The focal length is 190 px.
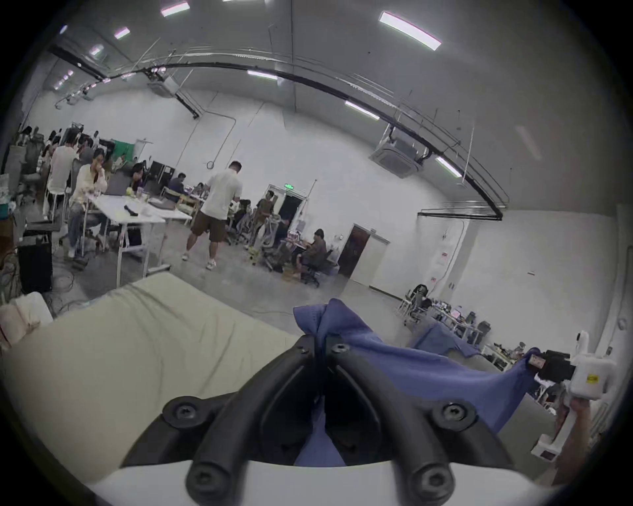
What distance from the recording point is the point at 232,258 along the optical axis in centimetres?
369.8

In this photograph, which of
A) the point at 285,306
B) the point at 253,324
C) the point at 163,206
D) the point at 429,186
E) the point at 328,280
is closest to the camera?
the point at 253,324

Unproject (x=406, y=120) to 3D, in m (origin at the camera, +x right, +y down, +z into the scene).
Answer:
(2.481, -3.665, 3.936)

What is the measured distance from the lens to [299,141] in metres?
6.37

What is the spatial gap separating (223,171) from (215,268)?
1.55 metres

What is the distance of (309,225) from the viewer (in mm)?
6906

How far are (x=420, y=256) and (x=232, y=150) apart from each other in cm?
898.2

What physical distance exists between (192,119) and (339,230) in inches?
325.82

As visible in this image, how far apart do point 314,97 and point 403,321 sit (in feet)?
25.08

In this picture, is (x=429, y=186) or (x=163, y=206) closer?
(x=163, y=206)

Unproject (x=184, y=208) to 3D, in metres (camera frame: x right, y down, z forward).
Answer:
(-3.476, -1.199, 4.053)

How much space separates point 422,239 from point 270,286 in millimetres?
6843

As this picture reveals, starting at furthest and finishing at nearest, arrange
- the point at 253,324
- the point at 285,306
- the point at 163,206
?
the point at 285,306 → the point at 163,206 → the point at 253,324

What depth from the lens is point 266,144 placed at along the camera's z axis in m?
6.28

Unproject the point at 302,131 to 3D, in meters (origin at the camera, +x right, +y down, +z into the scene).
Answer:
(-0.546, -4.762, 6.299)

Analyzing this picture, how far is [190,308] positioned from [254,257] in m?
3.43

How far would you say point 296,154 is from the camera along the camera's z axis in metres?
6.45

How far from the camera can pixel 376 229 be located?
712.0 cm

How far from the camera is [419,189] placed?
273.33 inches

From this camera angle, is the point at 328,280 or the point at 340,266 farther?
the point at 340,266

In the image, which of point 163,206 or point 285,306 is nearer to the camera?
point 163,206

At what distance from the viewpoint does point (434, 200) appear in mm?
7018

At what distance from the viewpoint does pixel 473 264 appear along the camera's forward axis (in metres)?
5.83
